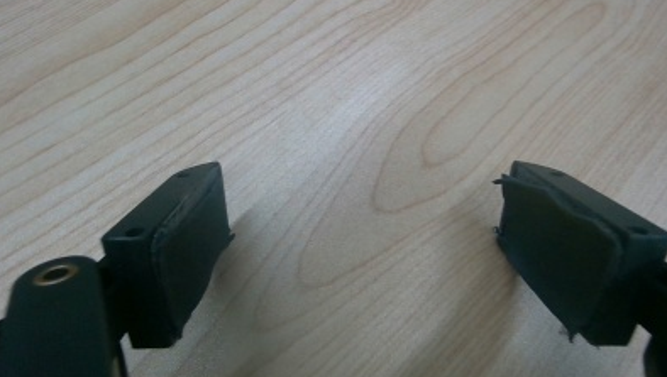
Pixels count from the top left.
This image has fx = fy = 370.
What's the camera depth reading for point (645, 44)?
5.2in.
How far is point (359, 298) from point (645, 44)?
5.5in.
Work out which of point (571, 316) and point (618, 124) is closer to the camera.
Point (571, 316).
Does point (339, 115) lie beyond 2in of the camera? Reply YES or NO.
YES.
